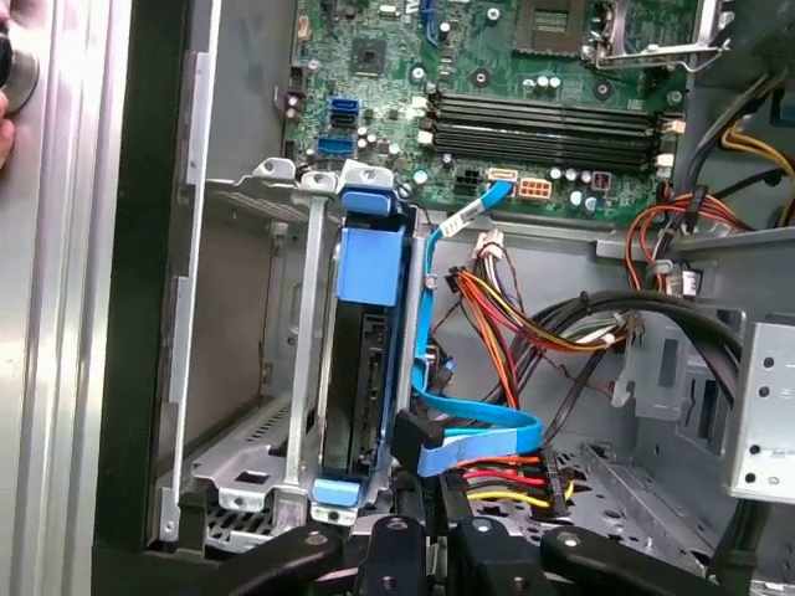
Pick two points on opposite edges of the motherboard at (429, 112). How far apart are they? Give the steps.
True size ≈ 24.8 cm
Edge pixels: (285, 112), (682, 112)
Size in the image = 682 - 285 = 397 px
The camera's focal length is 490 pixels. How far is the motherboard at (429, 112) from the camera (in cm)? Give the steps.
Distance from the camera = focal length * true size / size in the image = 490 * 24.8 / 397 = 30.6 cm
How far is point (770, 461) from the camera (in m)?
0.168
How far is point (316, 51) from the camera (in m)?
0.317
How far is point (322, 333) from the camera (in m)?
0.189
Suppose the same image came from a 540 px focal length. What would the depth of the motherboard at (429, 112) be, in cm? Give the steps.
Distance from the camera = focal length * true size / size in the image = 540 * 24.8 / 397 = 33.7 cm
